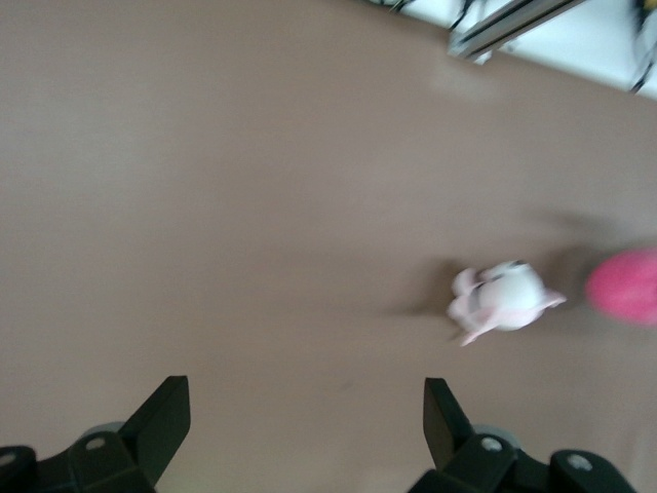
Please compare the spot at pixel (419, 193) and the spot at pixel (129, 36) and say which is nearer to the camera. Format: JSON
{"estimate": "spot at pixel (129, 36)"}

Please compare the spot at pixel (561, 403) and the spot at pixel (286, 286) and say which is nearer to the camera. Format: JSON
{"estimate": "spot at pixel (286, 286)"}

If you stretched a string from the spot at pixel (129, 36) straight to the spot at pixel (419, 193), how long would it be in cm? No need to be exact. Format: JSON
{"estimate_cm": 53}

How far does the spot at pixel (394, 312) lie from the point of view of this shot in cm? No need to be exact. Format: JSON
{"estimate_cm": 76}

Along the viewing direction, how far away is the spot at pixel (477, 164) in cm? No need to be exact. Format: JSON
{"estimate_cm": 77}

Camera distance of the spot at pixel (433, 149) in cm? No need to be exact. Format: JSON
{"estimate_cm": 74}

